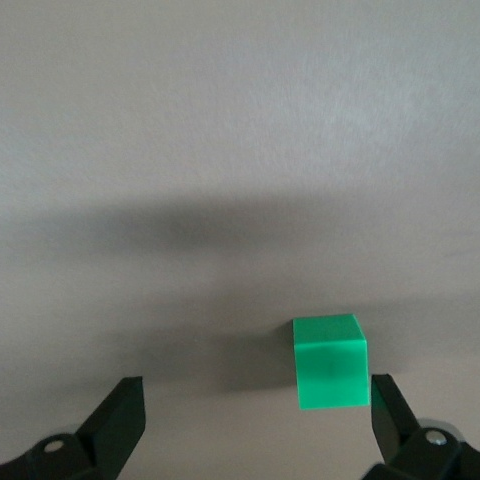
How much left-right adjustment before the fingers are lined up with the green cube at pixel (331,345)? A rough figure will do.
Estimate: 3 centimeters to the right.
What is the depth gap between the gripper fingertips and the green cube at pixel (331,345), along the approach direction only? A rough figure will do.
Estimated 2 centimeters.
